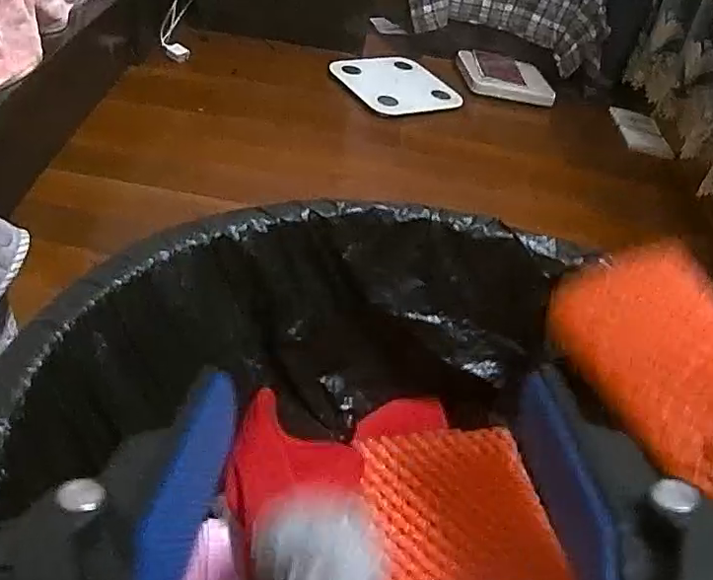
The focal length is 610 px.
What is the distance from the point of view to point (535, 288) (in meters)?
0.329

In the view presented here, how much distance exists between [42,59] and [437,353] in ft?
3.052

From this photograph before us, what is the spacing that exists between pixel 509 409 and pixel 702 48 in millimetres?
1615

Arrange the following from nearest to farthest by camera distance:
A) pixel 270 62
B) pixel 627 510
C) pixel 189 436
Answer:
pixel 627 510 < pixel 189 436 < pixel 270 62

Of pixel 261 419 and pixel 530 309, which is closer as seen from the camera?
pixel 261 419

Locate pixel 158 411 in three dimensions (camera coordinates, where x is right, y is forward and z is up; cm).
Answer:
(-8.7, 25.5, -5.5)

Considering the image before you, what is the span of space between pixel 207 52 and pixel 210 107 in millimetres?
305

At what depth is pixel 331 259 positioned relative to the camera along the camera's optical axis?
32.1cm

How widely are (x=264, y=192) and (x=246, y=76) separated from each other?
1.630ft

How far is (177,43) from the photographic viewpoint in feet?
5.157

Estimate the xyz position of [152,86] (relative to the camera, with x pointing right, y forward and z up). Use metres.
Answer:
(-0.512, 1.388, 0.496)

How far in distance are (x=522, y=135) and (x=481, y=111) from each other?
0.136 meters

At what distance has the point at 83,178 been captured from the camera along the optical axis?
109.4 cm

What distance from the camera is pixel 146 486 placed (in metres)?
0.089

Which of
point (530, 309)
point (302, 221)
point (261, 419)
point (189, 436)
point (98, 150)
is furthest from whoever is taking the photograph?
point (98, 150)

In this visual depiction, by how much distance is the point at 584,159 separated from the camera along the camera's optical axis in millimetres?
1546

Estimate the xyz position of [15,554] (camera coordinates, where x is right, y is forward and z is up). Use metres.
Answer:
(-0.048, 0.070, -0.038)

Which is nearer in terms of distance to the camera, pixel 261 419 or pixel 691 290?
pixel 691 290

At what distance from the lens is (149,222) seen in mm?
1054

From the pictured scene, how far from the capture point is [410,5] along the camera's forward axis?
5.578 ft

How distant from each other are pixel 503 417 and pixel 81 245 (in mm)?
855

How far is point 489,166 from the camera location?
4.639 feet

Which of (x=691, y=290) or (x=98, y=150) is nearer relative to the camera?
(x=691, y=290)
